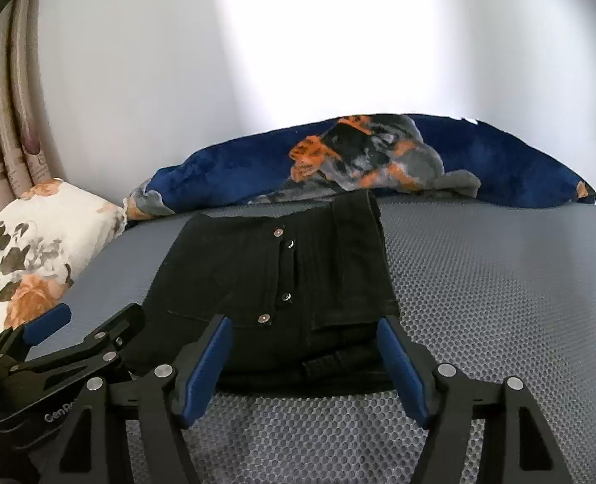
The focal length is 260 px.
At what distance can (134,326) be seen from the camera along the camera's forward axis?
0.432 ft

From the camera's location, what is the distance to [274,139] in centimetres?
37.4

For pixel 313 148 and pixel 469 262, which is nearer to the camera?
pixel 469 262

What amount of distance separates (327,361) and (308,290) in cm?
6.5

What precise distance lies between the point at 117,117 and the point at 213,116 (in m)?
0.278

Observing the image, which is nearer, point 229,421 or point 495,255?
point 229,421

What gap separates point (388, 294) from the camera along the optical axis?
0.158 m

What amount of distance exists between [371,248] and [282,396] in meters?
0.135

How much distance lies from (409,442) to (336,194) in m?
0.335

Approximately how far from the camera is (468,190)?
32.6 centimetres

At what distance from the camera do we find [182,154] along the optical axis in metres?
0.501

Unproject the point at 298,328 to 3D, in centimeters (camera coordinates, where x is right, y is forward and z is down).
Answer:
(0.0, 17.4, 6.1)

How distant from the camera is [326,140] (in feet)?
1.159

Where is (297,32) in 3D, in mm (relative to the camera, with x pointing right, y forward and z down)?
(-4, 326, -352)

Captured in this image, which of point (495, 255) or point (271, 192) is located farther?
point (271, 192)

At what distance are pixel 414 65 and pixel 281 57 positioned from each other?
0.750 feet

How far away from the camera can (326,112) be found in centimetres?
40.6

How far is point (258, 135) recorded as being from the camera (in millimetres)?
386

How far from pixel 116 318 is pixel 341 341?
13.8 cm

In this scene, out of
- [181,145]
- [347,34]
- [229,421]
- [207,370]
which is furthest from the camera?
[181,145]

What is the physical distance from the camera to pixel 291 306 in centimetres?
19.4

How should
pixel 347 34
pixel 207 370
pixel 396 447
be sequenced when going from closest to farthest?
1. pixel 207 370
2. pixel 396 447
3. pixel 347 34

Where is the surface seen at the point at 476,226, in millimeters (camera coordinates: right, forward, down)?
(238, 284, -21)
